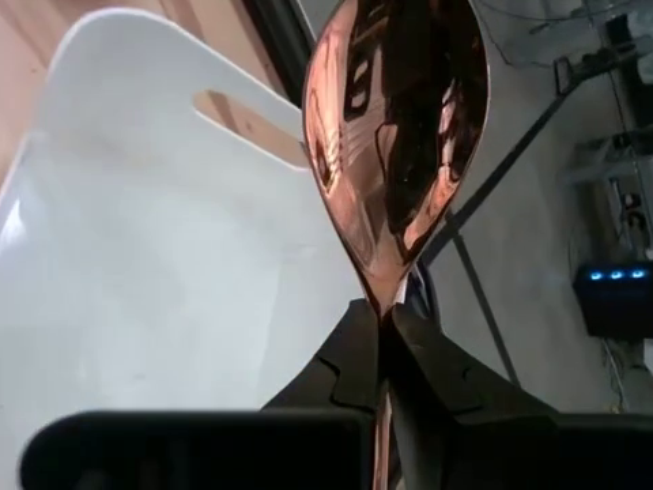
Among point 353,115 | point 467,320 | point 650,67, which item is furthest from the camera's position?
point 650,67

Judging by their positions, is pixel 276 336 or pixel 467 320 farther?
pixel 467 320

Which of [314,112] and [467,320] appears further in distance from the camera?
[467,320]

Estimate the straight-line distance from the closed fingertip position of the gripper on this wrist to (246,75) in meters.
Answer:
0.09

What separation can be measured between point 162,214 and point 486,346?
7.028 ft

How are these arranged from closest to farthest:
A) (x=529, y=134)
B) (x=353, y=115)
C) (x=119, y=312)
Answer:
(x=353, y=115) < (x=119, y=312) < (x=529, y=134)

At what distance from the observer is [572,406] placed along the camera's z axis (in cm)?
277.3

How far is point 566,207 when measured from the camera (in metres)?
3.04

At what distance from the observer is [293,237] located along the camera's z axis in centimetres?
22.8

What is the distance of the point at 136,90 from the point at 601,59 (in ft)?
12.46

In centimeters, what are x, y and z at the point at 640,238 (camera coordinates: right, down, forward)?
(224.7, -4.4, 306.3)

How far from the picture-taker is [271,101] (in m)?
0.15

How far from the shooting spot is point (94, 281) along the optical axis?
0.586 ft

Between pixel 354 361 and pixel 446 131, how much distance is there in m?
0.05

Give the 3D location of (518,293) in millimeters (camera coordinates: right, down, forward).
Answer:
(1066, 267, 2403)

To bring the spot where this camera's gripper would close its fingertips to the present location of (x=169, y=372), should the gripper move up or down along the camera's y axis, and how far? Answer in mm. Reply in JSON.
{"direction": "down", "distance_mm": 37}

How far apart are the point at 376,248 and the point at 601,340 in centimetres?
387.4

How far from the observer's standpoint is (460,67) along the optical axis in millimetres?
92

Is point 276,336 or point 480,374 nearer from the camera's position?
point 480,374

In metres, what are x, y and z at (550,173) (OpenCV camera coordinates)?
(1.504, -0.480, 2.905)

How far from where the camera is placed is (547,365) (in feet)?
8.46

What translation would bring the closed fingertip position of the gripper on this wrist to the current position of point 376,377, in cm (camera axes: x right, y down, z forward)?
(-0.7, 0.2, -4.1)

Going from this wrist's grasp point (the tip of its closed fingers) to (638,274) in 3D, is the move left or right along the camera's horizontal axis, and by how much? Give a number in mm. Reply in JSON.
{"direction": "right", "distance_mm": 2008}

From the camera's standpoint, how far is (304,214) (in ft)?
0.67

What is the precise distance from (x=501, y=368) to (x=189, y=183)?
227.7 cm

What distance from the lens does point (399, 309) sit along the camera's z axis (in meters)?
0.10

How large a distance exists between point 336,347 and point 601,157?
353.5 cm
